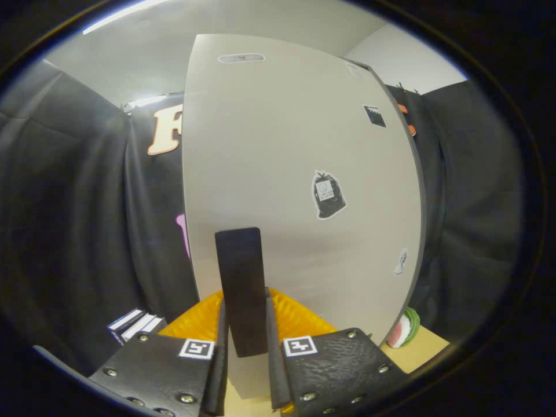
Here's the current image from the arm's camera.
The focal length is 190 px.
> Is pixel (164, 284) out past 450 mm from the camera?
Yes.
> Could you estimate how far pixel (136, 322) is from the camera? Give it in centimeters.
~30.1 cm.
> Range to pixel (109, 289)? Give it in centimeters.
~45.7 cm.
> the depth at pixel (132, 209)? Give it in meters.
~0.641 m.
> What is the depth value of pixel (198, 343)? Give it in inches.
~2.3 in.
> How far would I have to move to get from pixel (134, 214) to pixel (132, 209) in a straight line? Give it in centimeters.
~2.8 cm.
